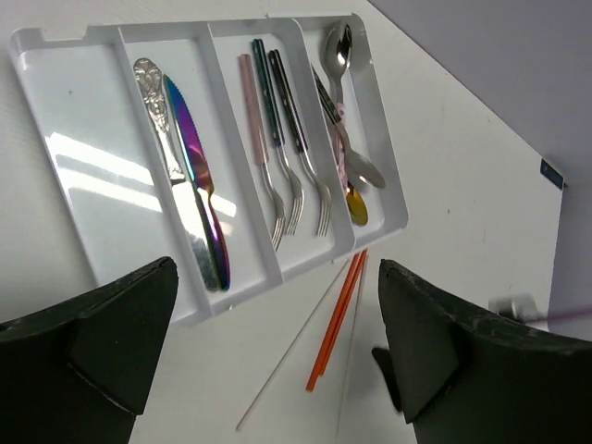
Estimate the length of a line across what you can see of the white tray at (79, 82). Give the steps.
Physical size: about 27.3 cm
Edge pixels: (183, 22), (248, 298)
Size in the image = sqrt((248 - 183)^2 + (298 - 22)^2) = 284 px
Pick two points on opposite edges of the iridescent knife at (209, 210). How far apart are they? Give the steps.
Physical size: about 20.1 cm
Edge pixels: (175, 85), (229, 282)
Size in the image = sqrt((229 - 175)^2 + (282 - 85)^2) = 204 px
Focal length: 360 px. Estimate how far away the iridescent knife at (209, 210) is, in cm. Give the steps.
Depth = focal length * physical size / size in the image = 360 * 20.1 / 204 = 35.5 cm
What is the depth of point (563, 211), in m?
0.851
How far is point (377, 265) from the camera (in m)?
0.495
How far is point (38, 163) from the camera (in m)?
0.294
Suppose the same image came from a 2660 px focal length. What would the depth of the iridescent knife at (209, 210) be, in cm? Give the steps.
Depth = focal length * physical size / size in the image = 2660 * 20.1 / 204 = 262.1 cm
